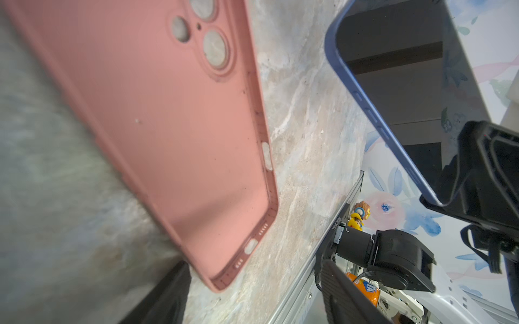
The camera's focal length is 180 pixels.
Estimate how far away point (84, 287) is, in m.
0.06
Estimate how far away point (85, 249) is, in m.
0.06
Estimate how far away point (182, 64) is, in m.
0.07
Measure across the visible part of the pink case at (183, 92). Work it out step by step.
Physical size ≈ 8.8 cm
Opposite edges: (103, 152), (252, 43)
Size in the image = √((252 − 103)² + (152 − 43)²) = 185 px
